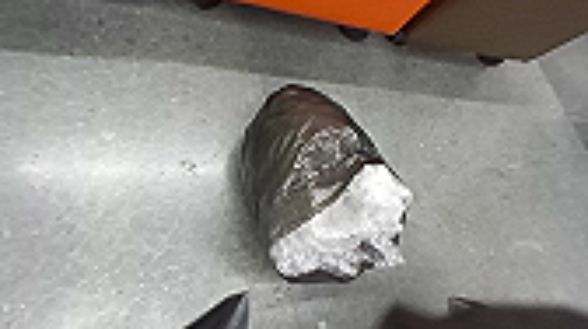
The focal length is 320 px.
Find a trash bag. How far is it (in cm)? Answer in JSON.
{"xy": [302, 166], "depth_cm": 50.2}
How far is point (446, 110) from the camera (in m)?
1.073
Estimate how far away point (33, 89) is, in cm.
59.7
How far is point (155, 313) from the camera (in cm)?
57.0
